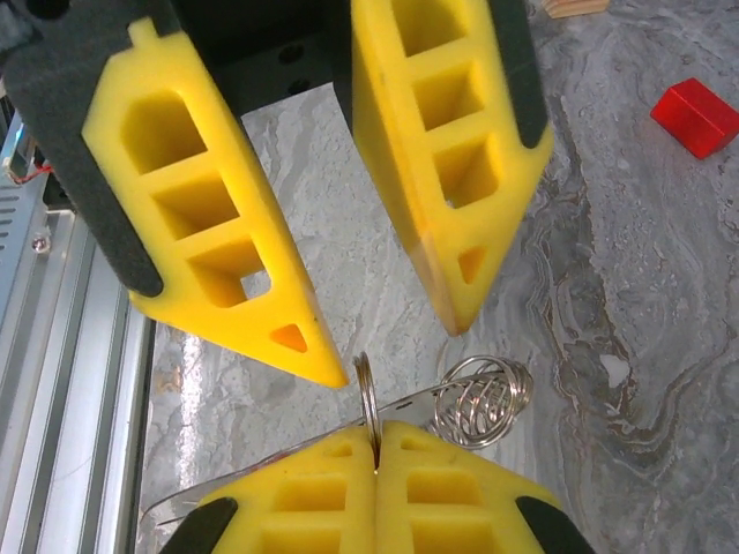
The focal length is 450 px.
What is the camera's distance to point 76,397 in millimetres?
270

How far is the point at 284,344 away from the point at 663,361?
30.0 centimetres

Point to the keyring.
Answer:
[367,392]

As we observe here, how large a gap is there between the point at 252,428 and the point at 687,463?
0.845ft

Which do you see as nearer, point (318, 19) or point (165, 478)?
point (318, 19)

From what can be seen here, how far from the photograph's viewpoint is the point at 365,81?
0.079 m

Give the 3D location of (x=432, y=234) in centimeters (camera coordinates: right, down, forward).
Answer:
(1.0, -0.7, 7.7)

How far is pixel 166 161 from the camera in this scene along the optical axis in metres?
0.077

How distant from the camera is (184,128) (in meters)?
0.074

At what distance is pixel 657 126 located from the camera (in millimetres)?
391

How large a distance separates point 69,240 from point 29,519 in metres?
0.178

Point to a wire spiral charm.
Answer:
[485,401]

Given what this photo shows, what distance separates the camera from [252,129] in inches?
14.64

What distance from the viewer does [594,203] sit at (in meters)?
0.349

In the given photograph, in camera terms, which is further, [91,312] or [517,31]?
[91,312]

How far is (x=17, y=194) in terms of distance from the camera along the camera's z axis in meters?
0.335

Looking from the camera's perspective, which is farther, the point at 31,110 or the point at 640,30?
the point at 640,30

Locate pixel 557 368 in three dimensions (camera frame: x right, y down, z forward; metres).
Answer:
(0.119, 0.058, 0.287)

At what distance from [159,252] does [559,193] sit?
0.342 meters
